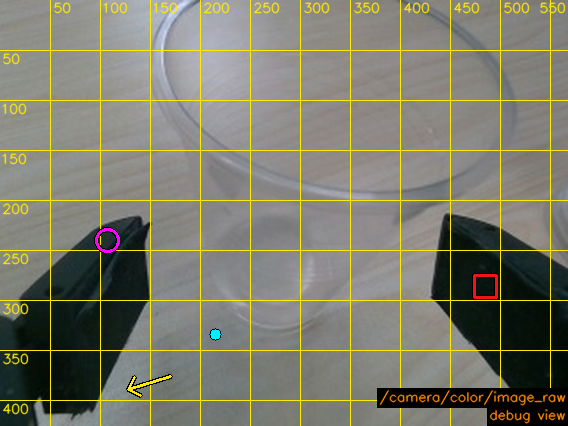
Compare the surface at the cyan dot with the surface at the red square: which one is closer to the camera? surface at the red square
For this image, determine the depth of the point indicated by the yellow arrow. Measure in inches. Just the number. 4.7
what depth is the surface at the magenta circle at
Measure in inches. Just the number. 3.1
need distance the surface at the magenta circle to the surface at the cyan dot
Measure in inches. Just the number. 2.7
